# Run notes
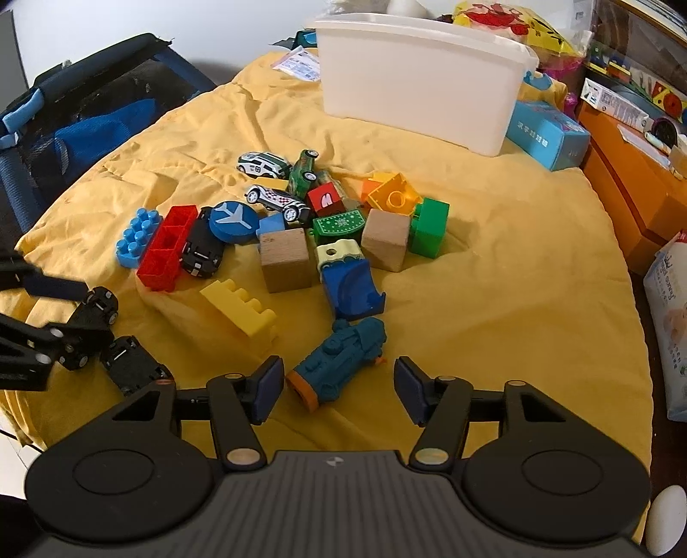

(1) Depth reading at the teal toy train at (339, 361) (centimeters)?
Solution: 15.7
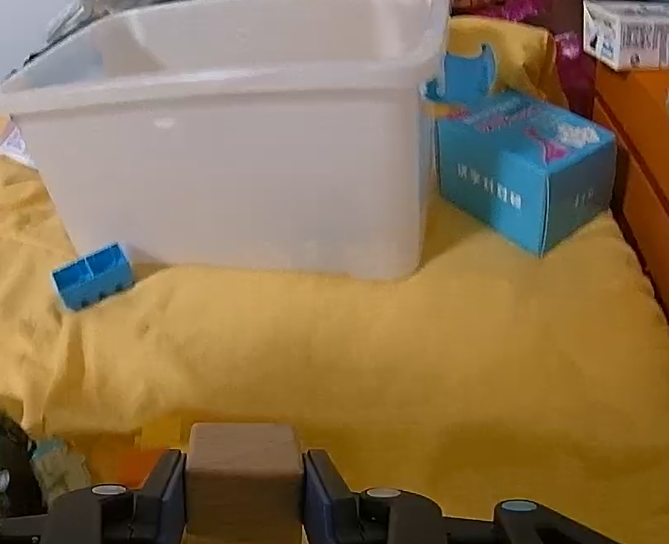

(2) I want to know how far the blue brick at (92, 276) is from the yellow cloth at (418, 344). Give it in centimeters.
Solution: 19.9
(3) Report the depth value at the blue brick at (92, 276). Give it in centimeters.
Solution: 36.1
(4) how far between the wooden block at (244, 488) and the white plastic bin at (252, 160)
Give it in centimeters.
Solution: 23.1
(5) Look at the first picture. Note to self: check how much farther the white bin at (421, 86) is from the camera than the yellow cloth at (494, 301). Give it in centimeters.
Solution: 10.1
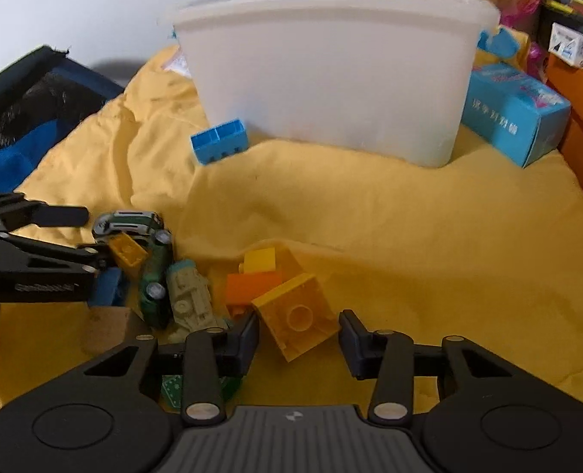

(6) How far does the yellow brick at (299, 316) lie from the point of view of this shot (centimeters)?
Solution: 12.9
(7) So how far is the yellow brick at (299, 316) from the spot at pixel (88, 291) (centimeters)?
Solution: 11.8
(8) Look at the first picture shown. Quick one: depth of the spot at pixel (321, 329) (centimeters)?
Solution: 18.9
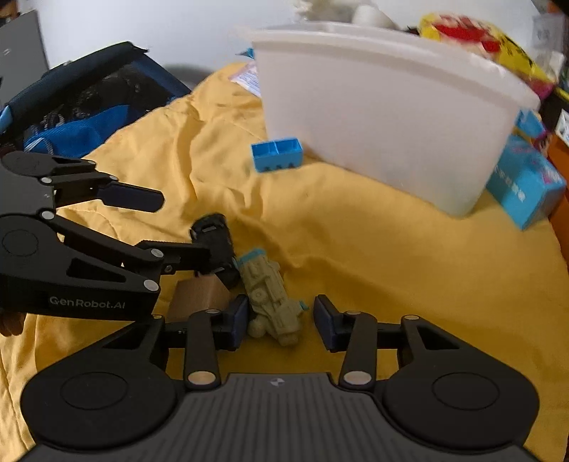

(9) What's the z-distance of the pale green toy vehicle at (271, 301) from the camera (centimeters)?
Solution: 14.9
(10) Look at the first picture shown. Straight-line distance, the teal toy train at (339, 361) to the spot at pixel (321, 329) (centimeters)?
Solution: 3.6
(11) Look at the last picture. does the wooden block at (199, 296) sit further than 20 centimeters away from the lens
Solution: No.
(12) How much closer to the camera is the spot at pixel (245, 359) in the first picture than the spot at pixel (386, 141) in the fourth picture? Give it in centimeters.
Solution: 3.7
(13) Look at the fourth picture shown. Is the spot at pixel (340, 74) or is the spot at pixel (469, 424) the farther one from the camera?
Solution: spot at pixel (340, 74)
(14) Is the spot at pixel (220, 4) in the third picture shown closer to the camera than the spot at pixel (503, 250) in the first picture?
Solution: Yes.
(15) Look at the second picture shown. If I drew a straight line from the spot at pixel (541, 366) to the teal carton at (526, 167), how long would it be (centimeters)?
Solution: 12.5
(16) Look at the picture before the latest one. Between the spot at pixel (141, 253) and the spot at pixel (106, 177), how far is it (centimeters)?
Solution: 14.8
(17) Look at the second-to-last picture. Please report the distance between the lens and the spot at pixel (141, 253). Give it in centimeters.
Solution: 18.6
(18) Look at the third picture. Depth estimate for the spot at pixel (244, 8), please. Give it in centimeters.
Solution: 17.8
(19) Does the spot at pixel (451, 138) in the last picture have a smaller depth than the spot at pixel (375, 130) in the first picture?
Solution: Yes.
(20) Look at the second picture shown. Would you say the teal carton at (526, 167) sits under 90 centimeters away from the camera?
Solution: Yes.
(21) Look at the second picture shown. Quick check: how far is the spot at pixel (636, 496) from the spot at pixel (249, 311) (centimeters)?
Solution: 22.6
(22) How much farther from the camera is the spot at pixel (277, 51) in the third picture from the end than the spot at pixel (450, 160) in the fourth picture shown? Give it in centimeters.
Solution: 26.4
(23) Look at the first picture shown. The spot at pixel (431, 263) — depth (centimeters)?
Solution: 21.9
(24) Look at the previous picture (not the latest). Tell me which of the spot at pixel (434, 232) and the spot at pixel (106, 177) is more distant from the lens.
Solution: spot at pixel (106, 177)
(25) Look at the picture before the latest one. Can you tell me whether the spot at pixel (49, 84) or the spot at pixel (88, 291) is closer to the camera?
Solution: spot at pixel (88, 291)
